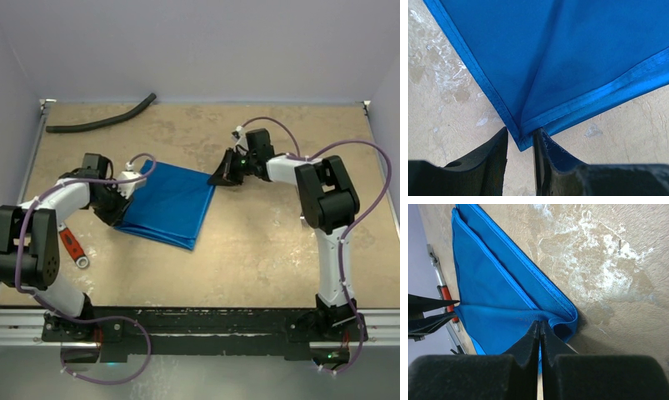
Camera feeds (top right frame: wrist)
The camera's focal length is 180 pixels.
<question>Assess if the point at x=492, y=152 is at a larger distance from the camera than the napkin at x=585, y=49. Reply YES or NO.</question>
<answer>NO</answer>
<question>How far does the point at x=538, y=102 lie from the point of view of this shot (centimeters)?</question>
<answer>It's roughly 15.0 centimeters from the lens.</answer>
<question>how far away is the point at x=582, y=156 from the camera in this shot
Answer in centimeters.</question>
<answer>Estimated at 18.7 centimeters.</answer>
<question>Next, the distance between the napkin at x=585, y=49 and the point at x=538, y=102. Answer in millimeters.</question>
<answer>Looks like 56 millimeters.</answer>
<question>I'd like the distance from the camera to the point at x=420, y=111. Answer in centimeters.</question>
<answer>Roughly 14.5 centimeters.</answer>
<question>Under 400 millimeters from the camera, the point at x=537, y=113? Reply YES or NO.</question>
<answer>YES</answer>
